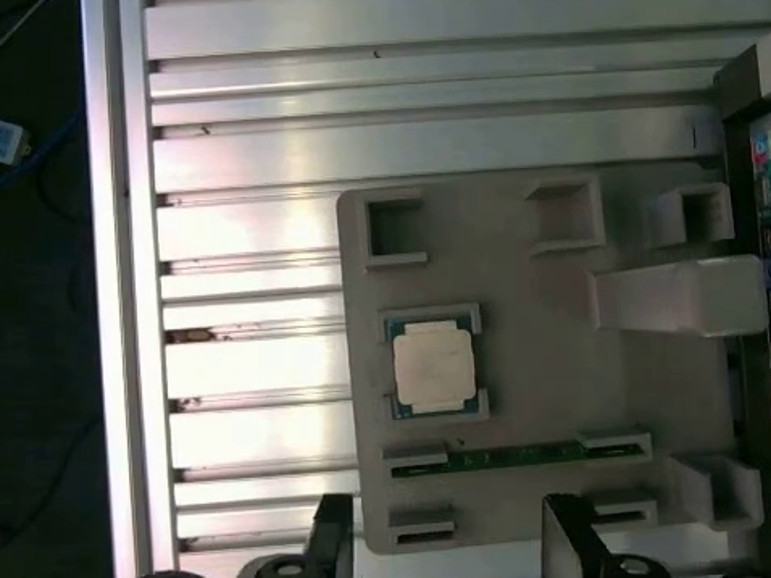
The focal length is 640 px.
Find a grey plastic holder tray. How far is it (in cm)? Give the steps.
Pixel: (576, 409)
Edge pixels: (350, 370), (711, 340)
Apparent size = sqrt((711 - 350)**2 + (370 - 340)**2) = 362 px
Actual size ~ 21.0 cm
Depth = focal length * actual size / apparent size = 640 * 21.0 / 362 = 37.1 cm
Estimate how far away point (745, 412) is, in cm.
36.1
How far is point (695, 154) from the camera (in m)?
0.379
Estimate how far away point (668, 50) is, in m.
0.382
